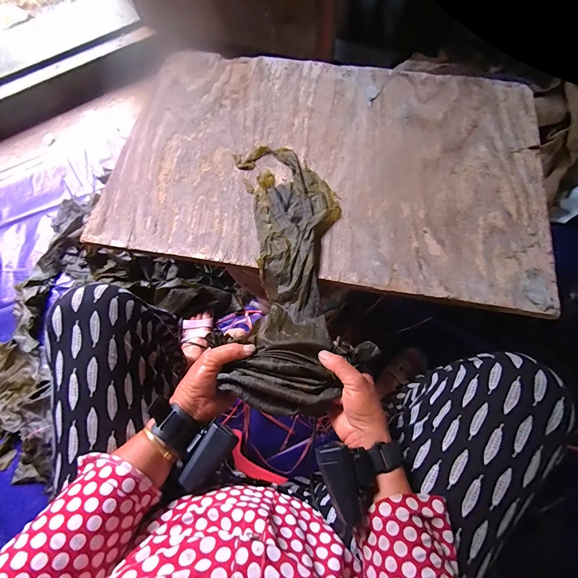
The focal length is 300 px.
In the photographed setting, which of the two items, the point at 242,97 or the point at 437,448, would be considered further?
the point at 242,97

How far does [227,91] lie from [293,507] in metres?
0.67

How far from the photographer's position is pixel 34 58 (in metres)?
1.17

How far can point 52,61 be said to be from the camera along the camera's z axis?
1.08 meters

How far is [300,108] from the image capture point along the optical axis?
21.73 inches

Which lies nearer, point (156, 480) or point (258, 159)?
point (156, 480)

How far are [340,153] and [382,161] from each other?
7.2 cm

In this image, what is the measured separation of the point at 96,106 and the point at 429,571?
1544 mm

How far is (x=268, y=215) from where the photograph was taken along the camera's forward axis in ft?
1.55

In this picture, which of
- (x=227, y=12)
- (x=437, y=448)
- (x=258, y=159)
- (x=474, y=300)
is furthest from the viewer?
(x=227, y=12)

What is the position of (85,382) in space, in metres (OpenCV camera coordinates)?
(-0.233, 0.108, 0.345)

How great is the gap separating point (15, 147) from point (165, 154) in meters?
1.03

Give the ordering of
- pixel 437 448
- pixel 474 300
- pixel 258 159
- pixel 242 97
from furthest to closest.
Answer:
pixel 242 97
pixel 258 159
pixel 474 300
pixel 437 448

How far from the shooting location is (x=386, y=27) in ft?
3.61

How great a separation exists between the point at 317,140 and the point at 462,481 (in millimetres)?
521

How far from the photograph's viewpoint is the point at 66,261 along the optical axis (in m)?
0.91

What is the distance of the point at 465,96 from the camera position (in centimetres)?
54.9

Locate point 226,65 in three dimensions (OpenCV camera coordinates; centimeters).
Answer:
(-12.3, -44.0, 59.0)

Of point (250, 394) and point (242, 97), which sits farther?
point (242, 97)

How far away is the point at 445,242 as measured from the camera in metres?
0.44

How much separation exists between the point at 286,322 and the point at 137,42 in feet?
4.57

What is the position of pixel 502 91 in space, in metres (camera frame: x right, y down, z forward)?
(0.390, -0.361, 0.549)

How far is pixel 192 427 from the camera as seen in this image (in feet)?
1.13
